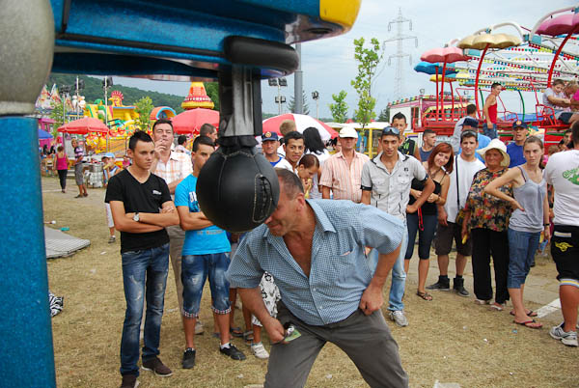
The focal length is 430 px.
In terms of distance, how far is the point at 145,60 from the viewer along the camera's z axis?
1.31 metres

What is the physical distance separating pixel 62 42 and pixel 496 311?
569cm

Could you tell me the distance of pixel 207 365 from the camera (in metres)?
4.03

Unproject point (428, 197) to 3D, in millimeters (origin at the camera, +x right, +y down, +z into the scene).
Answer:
(1800, 44, 5492)

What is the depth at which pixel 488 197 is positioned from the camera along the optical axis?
5.27 meters

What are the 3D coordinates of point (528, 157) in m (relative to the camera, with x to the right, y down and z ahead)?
(2.77, -0.42, 4.94)

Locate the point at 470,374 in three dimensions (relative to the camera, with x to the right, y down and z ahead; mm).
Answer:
(1634, 1626, 3844)

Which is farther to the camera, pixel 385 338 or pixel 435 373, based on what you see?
pixel 435 373

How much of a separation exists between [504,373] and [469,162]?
3000 mm

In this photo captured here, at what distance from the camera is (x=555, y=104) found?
8.73 meters

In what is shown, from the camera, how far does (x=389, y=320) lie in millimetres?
5066

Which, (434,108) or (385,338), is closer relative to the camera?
(385,338)

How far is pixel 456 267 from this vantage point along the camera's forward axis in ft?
19.8

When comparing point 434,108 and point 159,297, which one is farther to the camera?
point 434,108

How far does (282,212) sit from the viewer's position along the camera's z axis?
2.17 m

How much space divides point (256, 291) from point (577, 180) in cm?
342

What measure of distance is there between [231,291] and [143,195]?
165 cm

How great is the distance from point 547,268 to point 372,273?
582 cm

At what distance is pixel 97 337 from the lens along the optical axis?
461cm

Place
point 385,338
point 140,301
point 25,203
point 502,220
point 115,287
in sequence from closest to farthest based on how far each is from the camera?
point 25,203
point 385,338
point 140,301
point 502,220
point 115,287

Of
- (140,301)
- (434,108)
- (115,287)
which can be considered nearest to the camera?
(140,301)

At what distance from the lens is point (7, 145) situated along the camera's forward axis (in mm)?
824

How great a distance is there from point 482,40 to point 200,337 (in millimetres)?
9150
